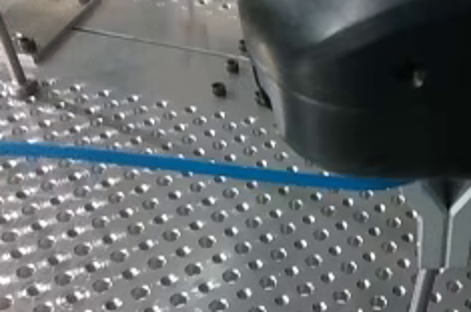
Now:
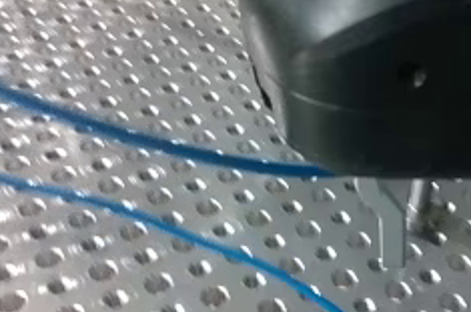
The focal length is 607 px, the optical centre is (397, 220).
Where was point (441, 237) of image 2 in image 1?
out of view
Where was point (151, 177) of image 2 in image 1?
out of view
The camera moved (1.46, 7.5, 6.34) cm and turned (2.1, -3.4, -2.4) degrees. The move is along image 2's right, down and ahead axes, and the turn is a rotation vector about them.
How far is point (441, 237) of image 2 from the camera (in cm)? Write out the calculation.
Same point in image 1: out of view, so can't triangulate
Estimated depth ~ 24.2 cm
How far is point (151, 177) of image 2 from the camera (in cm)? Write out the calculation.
Same point in image 1: out of view, so can't triangulate
Estimated depth ~ 25.2 cm
